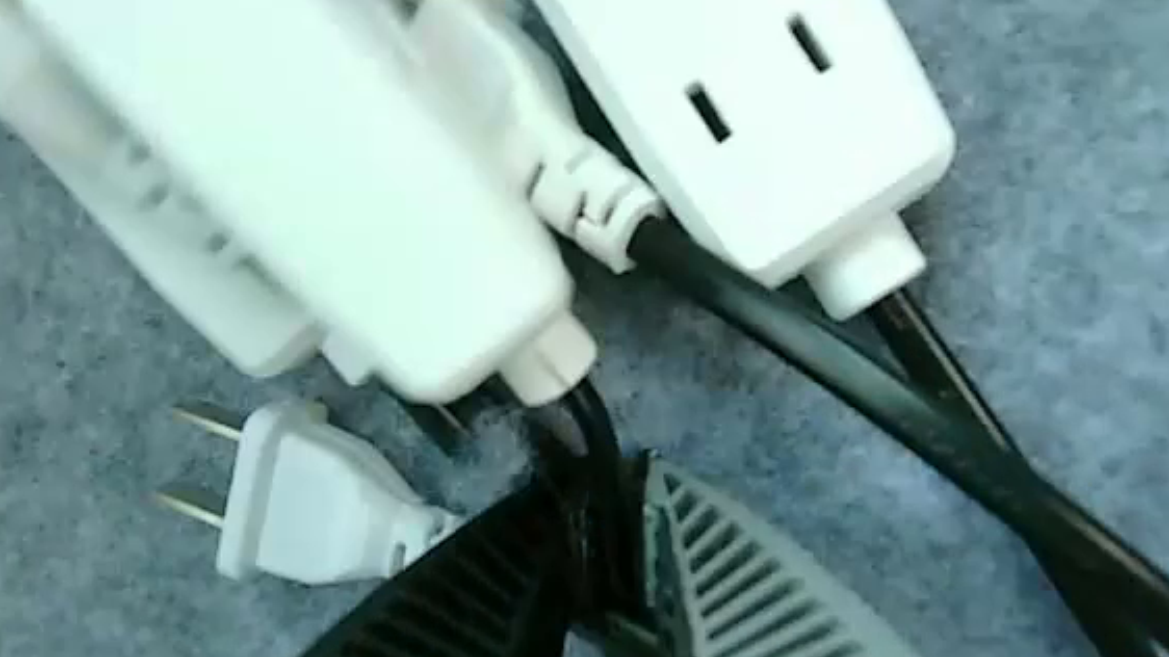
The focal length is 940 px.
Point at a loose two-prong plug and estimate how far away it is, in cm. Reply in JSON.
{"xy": [308, 493], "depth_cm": 13.7}
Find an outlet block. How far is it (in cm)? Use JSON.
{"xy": [733, 57], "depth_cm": 10.3}
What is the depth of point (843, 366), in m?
0.100
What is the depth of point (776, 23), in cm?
10.2
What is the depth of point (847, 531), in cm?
12.6
